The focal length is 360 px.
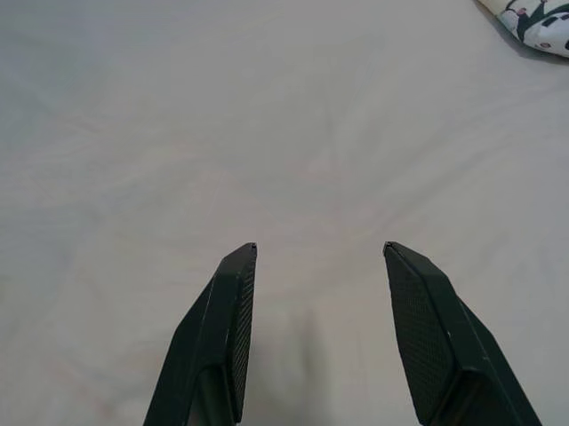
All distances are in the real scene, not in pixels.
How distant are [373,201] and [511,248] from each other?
108 millimetres

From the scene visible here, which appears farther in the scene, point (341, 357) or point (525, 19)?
point (525, 19)

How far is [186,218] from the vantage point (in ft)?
1.065

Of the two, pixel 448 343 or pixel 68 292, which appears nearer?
pixel 448 343

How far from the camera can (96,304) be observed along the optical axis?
282 millimetres

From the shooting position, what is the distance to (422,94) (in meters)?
0.390

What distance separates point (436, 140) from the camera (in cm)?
34.7

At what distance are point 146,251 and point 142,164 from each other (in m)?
0.112

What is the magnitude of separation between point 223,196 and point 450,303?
0.276 m

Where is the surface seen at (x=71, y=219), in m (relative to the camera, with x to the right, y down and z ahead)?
(-0.204, 0.009, 0.342)

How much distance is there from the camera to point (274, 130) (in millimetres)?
382

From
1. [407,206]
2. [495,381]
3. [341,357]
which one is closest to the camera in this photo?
[495,381]

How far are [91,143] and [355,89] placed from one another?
1.003 feet

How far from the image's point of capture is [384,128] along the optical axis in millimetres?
365

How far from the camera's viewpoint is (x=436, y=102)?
0.380 m

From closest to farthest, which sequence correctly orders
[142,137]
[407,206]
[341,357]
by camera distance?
[341,357] < [407,206] < [142,137]

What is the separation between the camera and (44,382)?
25.2 centimetres

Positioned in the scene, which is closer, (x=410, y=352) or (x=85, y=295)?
(x=410, y=352)

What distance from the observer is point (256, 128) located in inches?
15.24

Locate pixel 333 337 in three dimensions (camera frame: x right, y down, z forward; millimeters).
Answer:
(32, 85, 240)

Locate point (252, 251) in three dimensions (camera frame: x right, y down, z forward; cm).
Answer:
(-0.9, 1.2, 10.2)

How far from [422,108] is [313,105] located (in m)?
0.115

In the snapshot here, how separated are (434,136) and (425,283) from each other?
0.999ft
